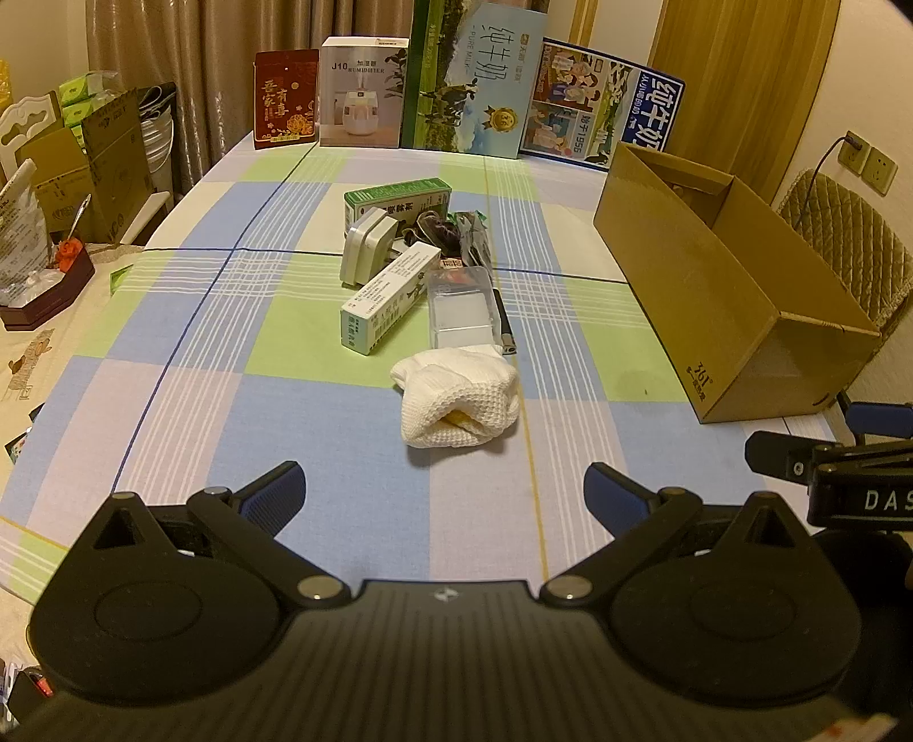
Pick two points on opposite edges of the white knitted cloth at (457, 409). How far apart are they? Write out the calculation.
Physical size ≈ 7.0 cm
Opposite edges: (452, 348), (460, 446)
Size in the image = sqrt((460 - 452)^2 + (446 - 348)^2) = 98 px
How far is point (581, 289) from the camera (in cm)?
44.8
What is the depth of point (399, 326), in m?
0.373
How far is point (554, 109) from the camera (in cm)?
63.8
